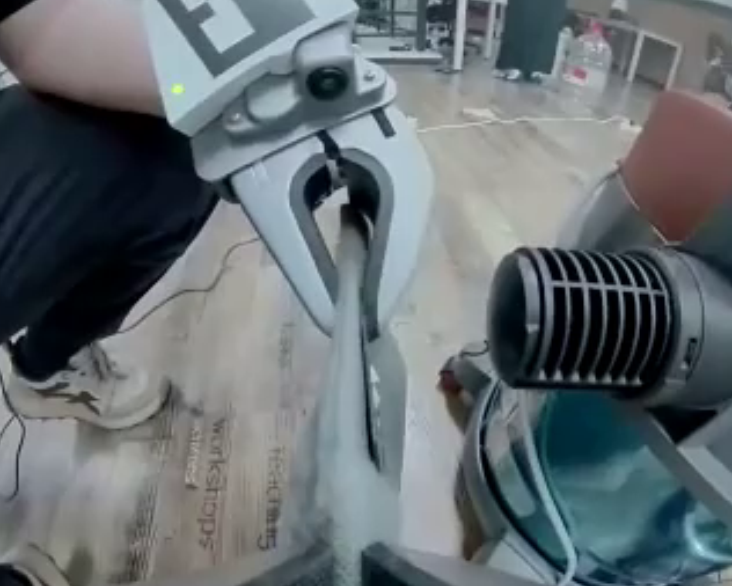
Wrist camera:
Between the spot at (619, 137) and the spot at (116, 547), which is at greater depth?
That's the spot at (619, 137).

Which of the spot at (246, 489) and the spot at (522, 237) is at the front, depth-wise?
The closer one is the spot at (246, 489).

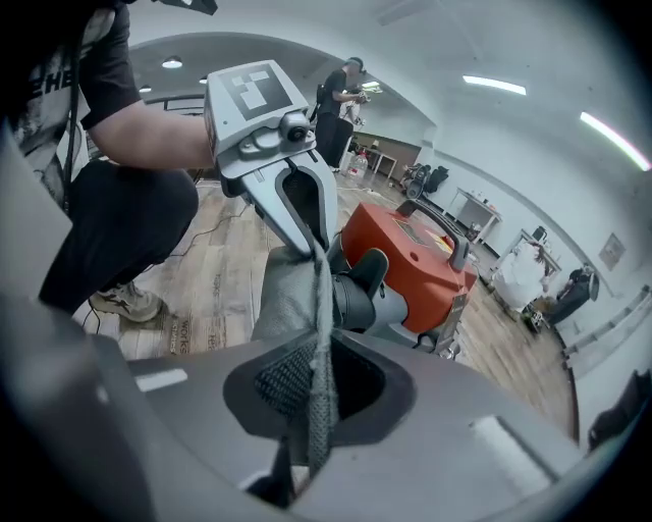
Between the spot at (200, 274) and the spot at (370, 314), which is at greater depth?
That's the spot at (200, 274).

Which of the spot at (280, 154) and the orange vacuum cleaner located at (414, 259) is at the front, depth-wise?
The closer one is the spot at (280, 154).

